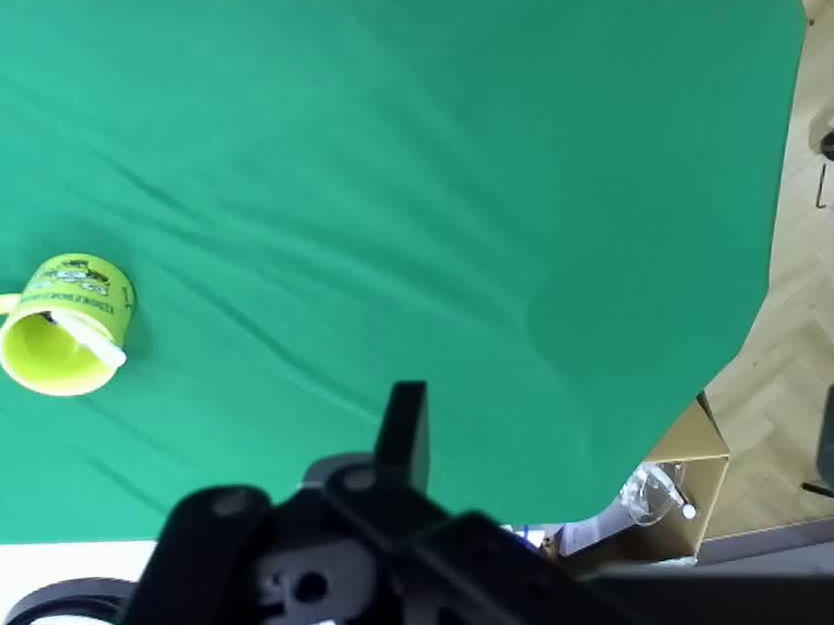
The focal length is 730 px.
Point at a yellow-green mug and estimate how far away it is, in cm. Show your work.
Pixel: (77, 288)
Edge pixels: (27, 282), (93, 391)
Size in the image = sqrt((93 - 27)**2 + (391 - 282)**2) = 127 px
Real size ~ 10.1 cm
Distance from the camera = focal length * real size / size in the image = 730 * 10.1 / 127 = 58.1 cm
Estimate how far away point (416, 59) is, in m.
0.624
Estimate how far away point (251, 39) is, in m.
0.585
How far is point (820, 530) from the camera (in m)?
2.556
